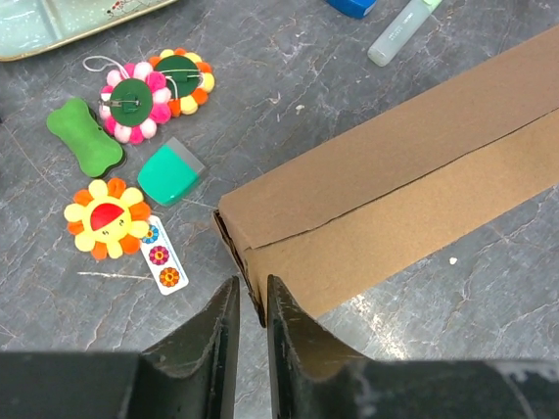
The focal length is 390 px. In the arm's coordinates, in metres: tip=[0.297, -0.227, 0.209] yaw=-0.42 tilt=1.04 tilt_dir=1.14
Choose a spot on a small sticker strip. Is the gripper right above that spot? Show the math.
Small sticker strip: pixel (157, 249)
Going straight down, the gripper lands at: (250, 292)
Offset right in the image ≈ -0.084 m
Offset up in the image ≈ 0.038 m
Image right, in the arm's axes = (cos(yaw), sin(yaw)) = (cos(-0.42), sin(-0.42)) = (0.913, -0.408)
Image up, in the arm's axes = (-sin(yaw), cos(yaw)) = (0.408, 0.913)
Move = offset right * image right + offset up * image up = -0.084 * (0.913, -0.408) + 0.038 * (0.408, 0.913) = (-0.061, 0.069) m
Target = tip + move = (0.297, -0.227) + (-0.061, 0.069) = (0.236, -0.158) m
Length of the move = sqrt((-0.061)^2 + 0.069^2) = 0.092 m
Lined up (within 0.02 m)? 0.092 >= 0.02, so no
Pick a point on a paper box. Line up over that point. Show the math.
Paper box: pixel (404, 183)
Going straight down, the gripper lands at: (250, 292)
Offset right in the image ≈ 0.065 m
Offset up in the image ≈ 0.043 m
Image right, in the arm's axes = (cos(yaw), sin(yaw)) = (cos(-0.42), sin(-0.42)) = (0.913, -0.408)
Image up, in the arm's axes = (-sin(yaw), cos(yaw)) = (0.408, 0.913)
Move = offset right * image right + offset up * image up = 0.065 * (0.913, -0.408) + 0.043 * (0.408, 0.913) = (0.077, 0.013) m
Target = tip + move = (0.297, -0.227) + (0.077, 0.013) = (0.374, -0.214) m
Length of the move = sqrt(0.077^2 + 0.013^2) = 0.078 m
Already lined up (within 0.02 m)? 0.078 >= 0.02, so no
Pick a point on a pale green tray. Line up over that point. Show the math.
Pale green tray: pixel (9, 29)
Going straight down, the gripper lands at: (250, 292)
Offset right in the image ≈ -0.225 m
Offset up in the image ≈ 0.240 m
Image right, in the arm's axes = (cos(yaw), sin(yaw)) = (cos(-0.42), sin(-0.42)) = (0.913, -0.408)
Image up, in the arm's axes = (-sin(yaw), cos(yaw)) = (0.408, 0.913)
Move = offset right * image right + offset up * image up = -0.225 * (0.913, -0.408) + 0.240 * (0.408, 0.913) = (-0.108, 0.311) m
Target = tip + move = (0.297, -0.227) + (-0.108, 0.311) = (0.189, 0.084) m
Length of the move = sqrt((-0.108)^2 + 0.311^2) = 0.329 m
Already lined up (within 0.02 m)? 0.329 >= 0.02, so no
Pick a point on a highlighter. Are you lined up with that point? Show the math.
Highlighter: pixel (383, 58)
Going straight down, the gripper lands at: (250, 292)
Offset right in the image ≈ 0.126 m
Offset up in the image ≈ 0.221 m
Image right, in the arm's axes = (cos(yaw), sin(yaw)) = (cos(-0.42), sin(-0.42)) = (0.913, -0.408)
Image up, in the arm's axes = (-sin(yaw), cos(yaw)) = (0.408, 0.913)
Move = offset right * image right + offset up * image up = 0.126 * (0.913, -0.408) + 0.221 * (0.408, 0.913) = (0.205, 0.150) m
Target = tip + move = (0.297, -0.227) + (0.205, 0.150) = (0.502, -0.077) m
Length of the move = sqrt(0.205^2 + 0.150^2) = 0.254 m
Lined up (within 0.02 m)? 0.254 >= 0.02, so no
